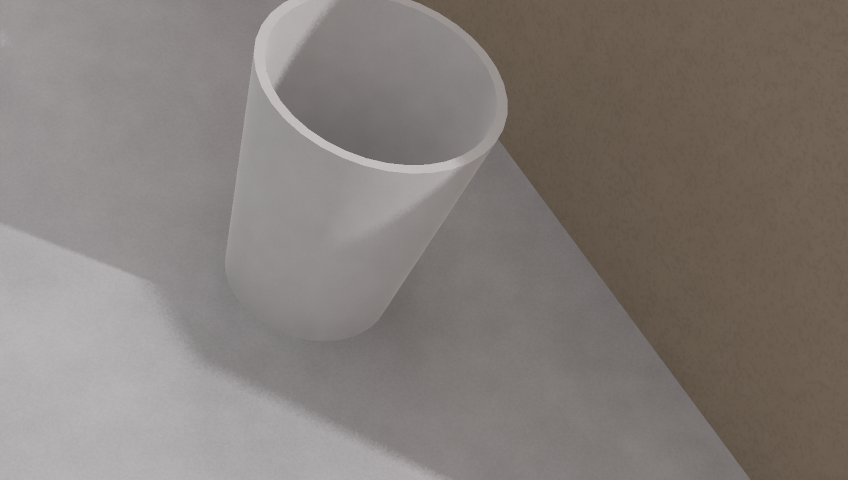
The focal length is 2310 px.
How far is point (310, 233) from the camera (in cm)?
62.7
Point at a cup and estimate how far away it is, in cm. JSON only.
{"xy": [330, 202], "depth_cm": 61.5}
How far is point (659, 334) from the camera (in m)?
0.699
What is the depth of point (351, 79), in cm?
66.5
